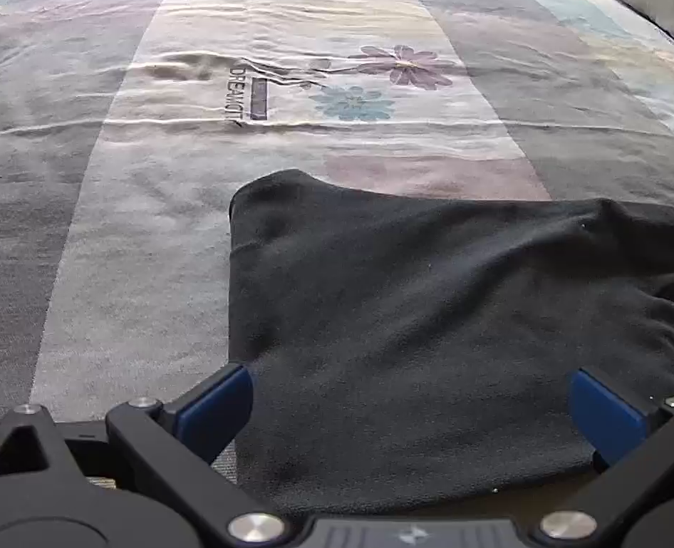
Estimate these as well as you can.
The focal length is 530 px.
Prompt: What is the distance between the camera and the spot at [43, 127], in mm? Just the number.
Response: 370

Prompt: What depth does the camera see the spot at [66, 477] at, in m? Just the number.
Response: 0.070

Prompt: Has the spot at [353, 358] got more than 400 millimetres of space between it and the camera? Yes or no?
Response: no

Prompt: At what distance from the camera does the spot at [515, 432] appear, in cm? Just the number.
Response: 22.8

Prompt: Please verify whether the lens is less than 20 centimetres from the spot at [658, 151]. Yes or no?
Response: no

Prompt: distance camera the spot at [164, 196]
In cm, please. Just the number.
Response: 33.4

